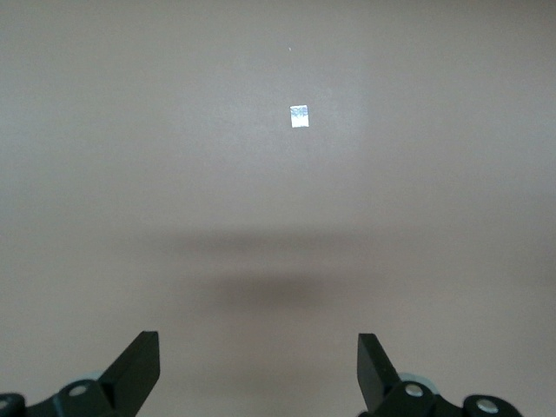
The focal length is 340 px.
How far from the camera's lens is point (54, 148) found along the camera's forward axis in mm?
486

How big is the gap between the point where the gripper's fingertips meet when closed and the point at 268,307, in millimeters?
366

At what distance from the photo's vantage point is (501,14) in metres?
0.473

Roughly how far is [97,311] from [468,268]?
57.8cm

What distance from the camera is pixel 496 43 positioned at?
478 millimetres

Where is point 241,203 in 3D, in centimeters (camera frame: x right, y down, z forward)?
(-5.9, -1.3, 50.1)

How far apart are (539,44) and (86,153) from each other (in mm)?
673

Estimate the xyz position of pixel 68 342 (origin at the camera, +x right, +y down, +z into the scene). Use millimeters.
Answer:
(-333, 204, 523)

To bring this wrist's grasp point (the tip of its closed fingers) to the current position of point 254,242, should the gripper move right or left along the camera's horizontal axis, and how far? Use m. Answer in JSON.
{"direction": "left", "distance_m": 0.030}

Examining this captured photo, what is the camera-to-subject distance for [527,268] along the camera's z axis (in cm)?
51.9

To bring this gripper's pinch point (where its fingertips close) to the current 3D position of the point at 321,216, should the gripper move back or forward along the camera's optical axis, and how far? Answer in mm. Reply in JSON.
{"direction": "forward", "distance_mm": 341}

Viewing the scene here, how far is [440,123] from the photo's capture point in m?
0.491

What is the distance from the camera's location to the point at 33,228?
500mm

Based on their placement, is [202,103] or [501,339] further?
[501,339]

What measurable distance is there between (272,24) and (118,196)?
0.333 metres

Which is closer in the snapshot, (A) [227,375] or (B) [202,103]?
(B) [202,103]

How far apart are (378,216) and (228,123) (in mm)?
260

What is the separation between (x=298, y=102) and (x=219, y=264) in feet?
0.873

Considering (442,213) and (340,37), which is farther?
(442,213)

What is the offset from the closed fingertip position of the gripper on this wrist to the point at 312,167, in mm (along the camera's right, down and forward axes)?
(57, -128, 331)

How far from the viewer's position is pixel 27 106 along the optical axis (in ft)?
1.571

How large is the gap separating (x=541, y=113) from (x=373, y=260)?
328mm

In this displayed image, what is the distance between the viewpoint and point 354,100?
0.485 meters

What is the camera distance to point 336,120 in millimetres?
488

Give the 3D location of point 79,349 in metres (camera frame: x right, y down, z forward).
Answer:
(-0.316, 0.216, 0.524)
